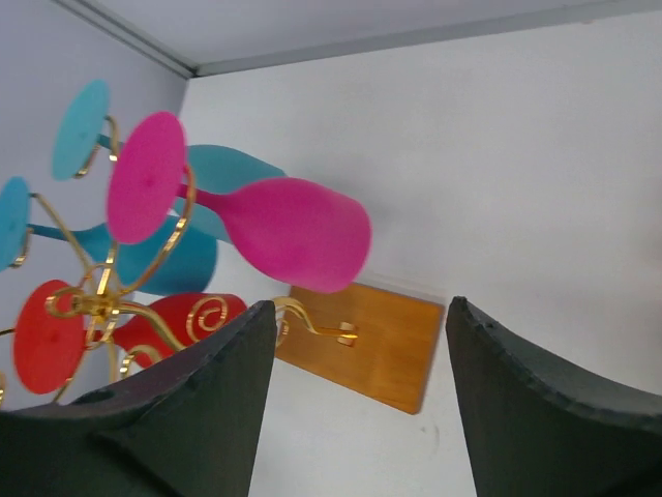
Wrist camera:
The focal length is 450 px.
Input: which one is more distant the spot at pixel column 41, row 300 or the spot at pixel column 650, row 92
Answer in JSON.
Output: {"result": "spot at pixel column 650, row 92"}
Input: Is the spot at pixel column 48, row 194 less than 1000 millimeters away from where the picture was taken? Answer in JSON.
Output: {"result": true}
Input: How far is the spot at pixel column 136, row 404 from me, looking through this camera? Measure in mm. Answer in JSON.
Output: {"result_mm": 69}
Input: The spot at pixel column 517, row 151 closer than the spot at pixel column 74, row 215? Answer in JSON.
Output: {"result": true}
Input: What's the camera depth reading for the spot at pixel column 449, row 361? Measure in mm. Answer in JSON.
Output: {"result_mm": 476}
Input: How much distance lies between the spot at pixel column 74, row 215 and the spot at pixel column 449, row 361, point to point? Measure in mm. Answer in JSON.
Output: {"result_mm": 653}
